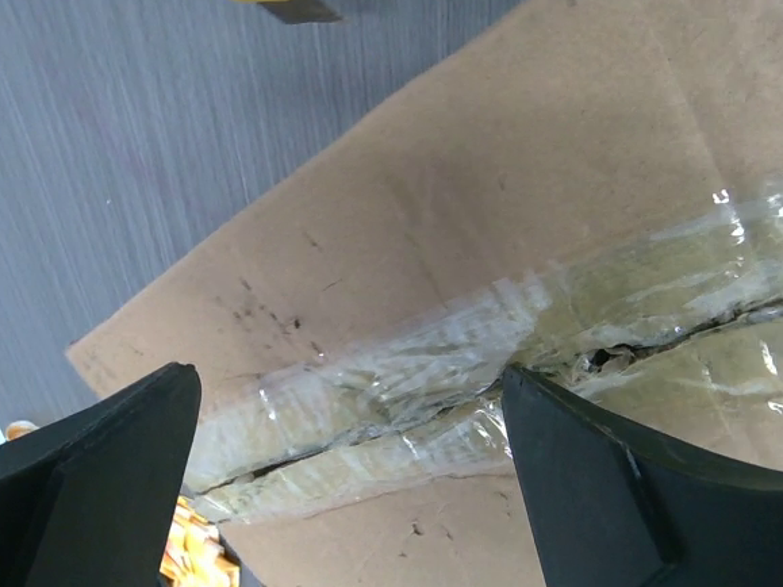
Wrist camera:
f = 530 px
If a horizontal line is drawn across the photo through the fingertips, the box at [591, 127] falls above it.
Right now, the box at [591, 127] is 9 cm from the gripper tips.
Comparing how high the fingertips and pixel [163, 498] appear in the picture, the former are higher.
